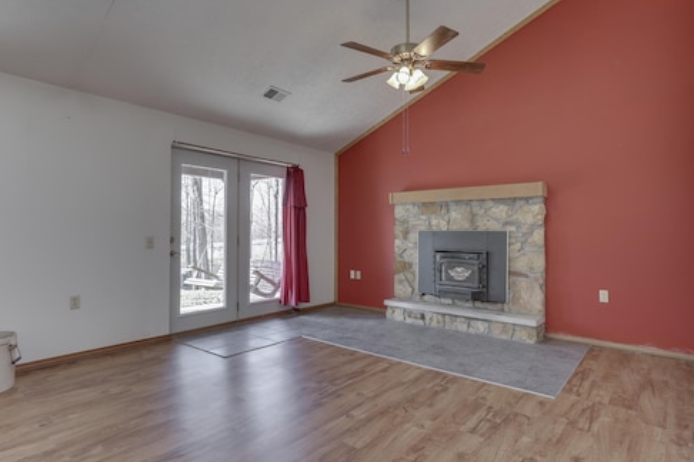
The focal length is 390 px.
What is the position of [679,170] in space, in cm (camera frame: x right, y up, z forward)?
(288, 52, 333)

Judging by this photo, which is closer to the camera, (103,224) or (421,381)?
(421,381)

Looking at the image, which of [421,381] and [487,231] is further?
[487,231]

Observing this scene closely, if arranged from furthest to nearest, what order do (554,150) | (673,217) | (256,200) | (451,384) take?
(256,200) → (554,150) → (673,217) → (451,384)

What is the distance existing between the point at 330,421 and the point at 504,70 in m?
4.02

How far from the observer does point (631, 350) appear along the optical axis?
351 cm

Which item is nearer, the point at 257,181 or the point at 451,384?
the point at 451,384

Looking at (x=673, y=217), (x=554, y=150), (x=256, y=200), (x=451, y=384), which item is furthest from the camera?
(x=256, y=200)

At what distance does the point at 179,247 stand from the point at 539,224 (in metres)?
3.80

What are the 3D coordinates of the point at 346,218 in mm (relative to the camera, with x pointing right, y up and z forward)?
(0, 176, 5929)

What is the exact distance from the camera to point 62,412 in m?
2.42

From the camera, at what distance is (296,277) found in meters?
5.27

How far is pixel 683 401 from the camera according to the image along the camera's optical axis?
2444 mm

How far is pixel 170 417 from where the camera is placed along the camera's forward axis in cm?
235

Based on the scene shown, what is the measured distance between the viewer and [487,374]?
2968mm

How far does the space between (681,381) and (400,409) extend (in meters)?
2.15

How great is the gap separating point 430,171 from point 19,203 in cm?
412

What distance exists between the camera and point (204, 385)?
2832 mm

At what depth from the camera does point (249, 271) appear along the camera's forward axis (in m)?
4.93

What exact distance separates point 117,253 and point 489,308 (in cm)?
382

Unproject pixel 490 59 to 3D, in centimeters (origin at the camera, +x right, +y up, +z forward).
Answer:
(163, 194, 443)

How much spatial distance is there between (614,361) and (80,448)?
3850mm

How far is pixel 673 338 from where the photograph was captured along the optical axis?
10.9 ft
